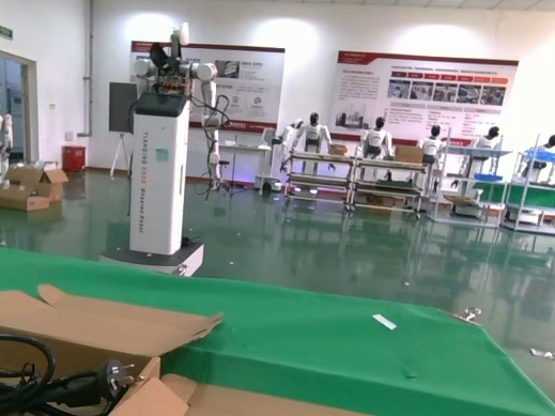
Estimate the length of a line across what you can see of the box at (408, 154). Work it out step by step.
True size ≈ 34.9 cm
Edge pixels: (396, 153), (423, 156)
Size in the image = √((423 - 396)² + (156 - 153)²) = 27 px
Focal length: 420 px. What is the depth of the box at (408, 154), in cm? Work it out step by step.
Depth = focal length · true size / size in the image = 420 · 34.9 / 27 = 542.9 cm
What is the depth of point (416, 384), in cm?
50.1
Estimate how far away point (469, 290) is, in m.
3.270
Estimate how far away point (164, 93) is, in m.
2.516
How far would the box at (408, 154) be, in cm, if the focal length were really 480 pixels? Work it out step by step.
Depth = focal length · true size / size in the image = 480 · 34.9 / 27 = 620.4 cm
